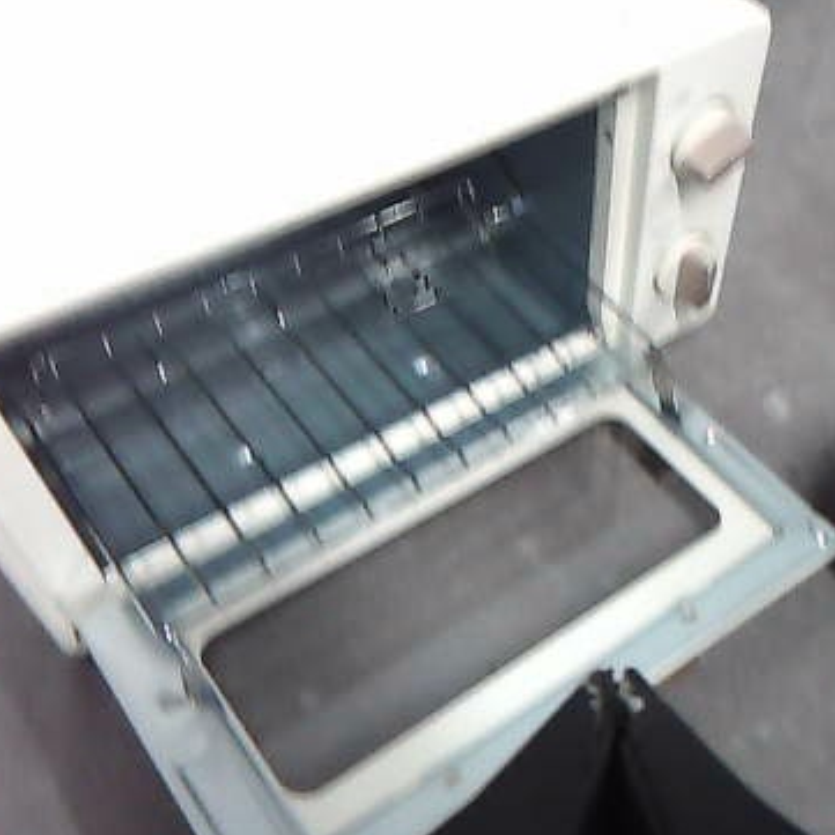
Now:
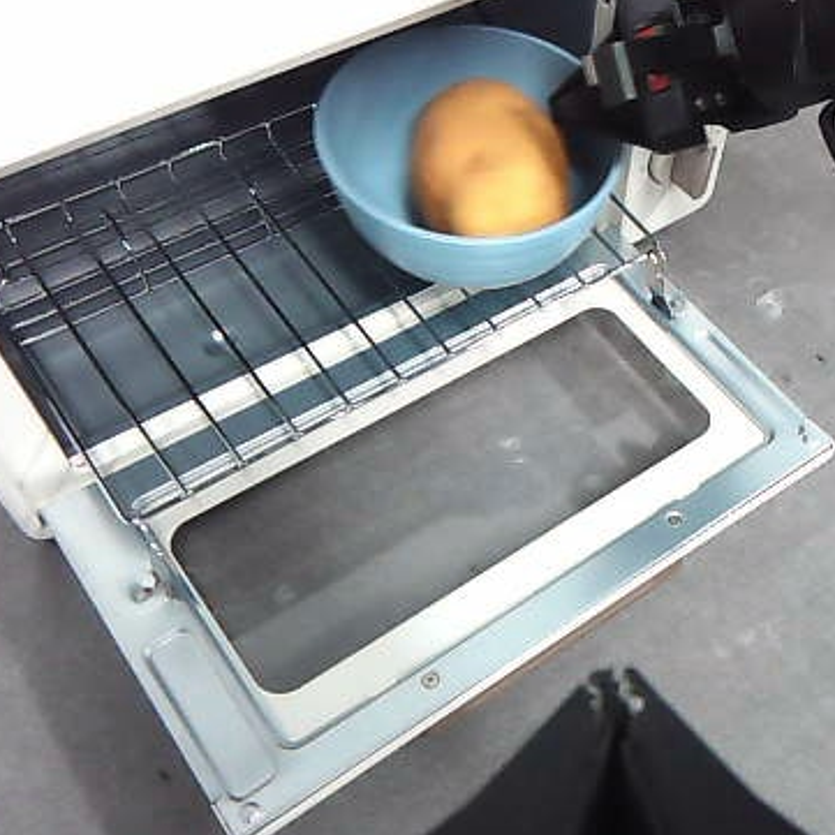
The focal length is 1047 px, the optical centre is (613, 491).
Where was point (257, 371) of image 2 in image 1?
[282, 482]
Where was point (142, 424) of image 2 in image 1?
[174, 539]
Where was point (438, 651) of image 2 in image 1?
[460, 751]
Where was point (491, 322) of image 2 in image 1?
[506, 429]
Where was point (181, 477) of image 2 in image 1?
[210, 588]
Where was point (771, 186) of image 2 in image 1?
[772, 296]
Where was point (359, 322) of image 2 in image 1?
[379, 433]
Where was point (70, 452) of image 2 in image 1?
[106, 569]
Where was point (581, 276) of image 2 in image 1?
[592, 384]
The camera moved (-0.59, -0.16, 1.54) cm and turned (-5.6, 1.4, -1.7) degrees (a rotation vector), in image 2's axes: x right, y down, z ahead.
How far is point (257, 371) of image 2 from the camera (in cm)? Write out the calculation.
In image 1: (282, 482)
Lens distortion: small
With the camera's turn undone = (282, 482) rotated by (5.6, -1.4, 1.7) degrees = (253, 368)
Disparity in x = 253 − 257 = -4 px, too small to triangulate
Depth ≈ 44.5 cm
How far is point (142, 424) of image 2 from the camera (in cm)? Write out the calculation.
In image 1: (174, 539)
Lens distortion: small
With the camera's turn undone = (174, 539) rotated by (5.6, -1.4, 1.7) degrees = (143, 423)
Disparity in x = 143 − 142 = 1 px, too small to triangulate
Depth ≈ 41.7 cm
